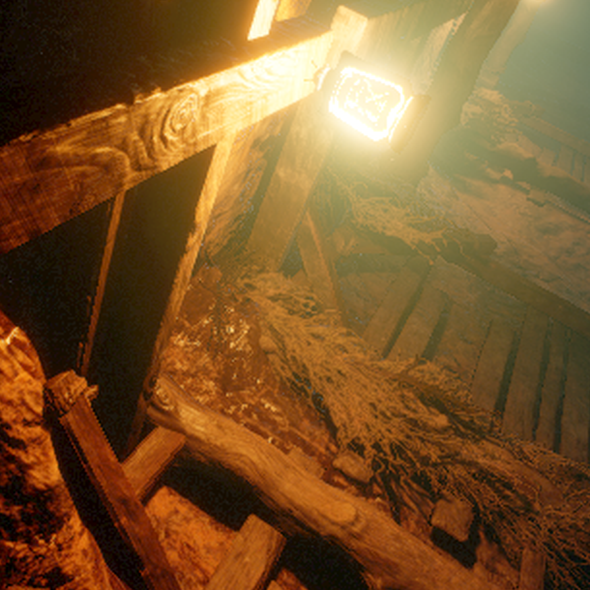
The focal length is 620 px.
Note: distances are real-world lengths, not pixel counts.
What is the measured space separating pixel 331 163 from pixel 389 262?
6.29ft

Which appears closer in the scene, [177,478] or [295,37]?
[295,37]

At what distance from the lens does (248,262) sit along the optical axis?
4317 millimetres

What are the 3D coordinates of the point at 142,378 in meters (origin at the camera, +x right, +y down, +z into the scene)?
(-0.74, 0.40, 2.93)

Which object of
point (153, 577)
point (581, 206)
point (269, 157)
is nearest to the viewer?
point (153, 577)

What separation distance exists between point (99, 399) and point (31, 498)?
30.5 inches

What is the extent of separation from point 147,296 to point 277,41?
118 centimetres

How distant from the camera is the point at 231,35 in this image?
1993 millimetres

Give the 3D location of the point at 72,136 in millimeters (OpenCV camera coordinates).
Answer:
(-471, -334, 1289)

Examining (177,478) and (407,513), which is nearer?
(177,478)

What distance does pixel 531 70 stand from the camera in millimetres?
17633

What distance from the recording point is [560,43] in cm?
1853

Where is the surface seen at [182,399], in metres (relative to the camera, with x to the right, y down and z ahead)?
(-0.65, 0.60, 3.52)

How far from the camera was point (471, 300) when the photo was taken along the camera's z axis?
21.8ft

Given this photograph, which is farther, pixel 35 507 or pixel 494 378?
pixel 494 378

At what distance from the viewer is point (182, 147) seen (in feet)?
5.93

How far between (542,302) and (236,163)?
3942 millimetres

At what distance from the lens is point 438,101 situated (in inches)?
231

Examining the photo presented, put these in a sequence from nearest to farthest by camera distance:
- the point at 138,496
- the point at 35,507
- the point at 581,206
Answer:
the point at 35,507 → the point at 138,496 → the point at 581,206

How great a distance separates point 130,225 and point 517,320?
5126 mm

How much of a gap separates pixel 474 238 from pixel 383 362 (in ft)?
8.37

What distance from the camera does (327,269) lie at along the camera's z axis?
4851 millimetres

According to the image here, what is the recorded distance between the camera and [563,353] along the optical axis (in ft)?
19.9
